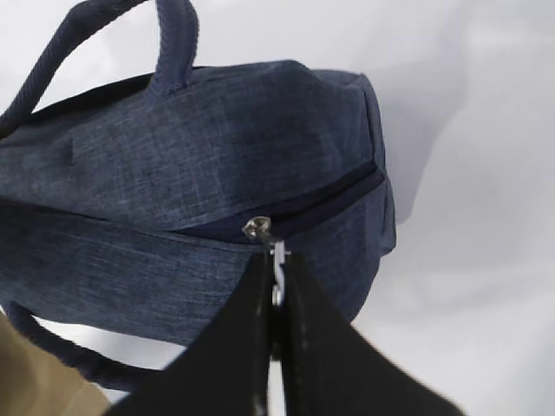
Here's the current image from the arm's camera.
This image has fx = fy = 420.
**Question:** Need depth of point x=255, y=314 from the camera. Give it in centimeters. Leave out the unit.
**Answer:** 8.5

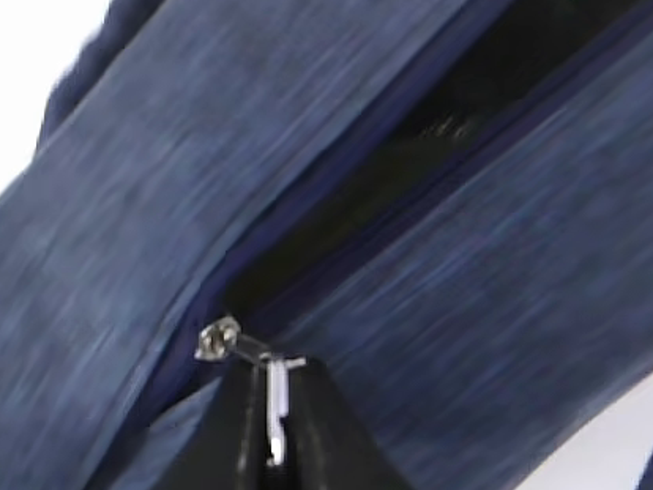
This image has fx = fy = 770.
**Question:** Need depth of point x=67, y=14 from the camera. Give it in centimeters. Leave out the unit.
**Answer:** 37.1

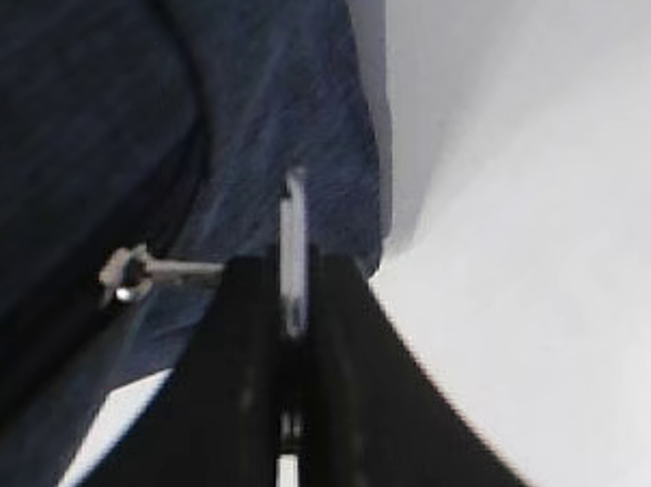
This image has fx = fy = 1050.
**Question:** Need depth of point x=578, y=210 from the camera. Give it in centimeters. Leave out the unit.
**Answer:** 22.4

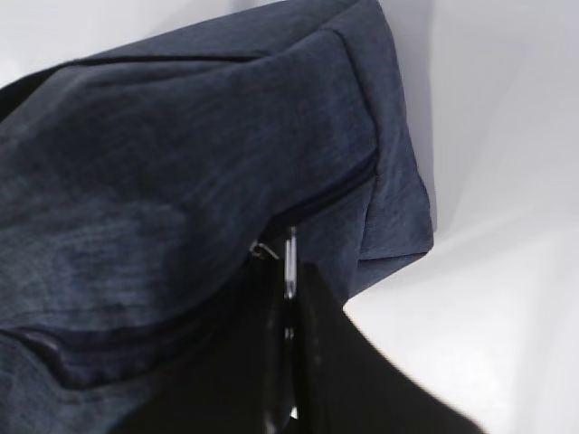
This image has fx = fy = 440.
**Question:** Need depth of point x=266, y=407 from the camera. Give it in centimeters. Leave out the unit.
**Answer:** 6.2

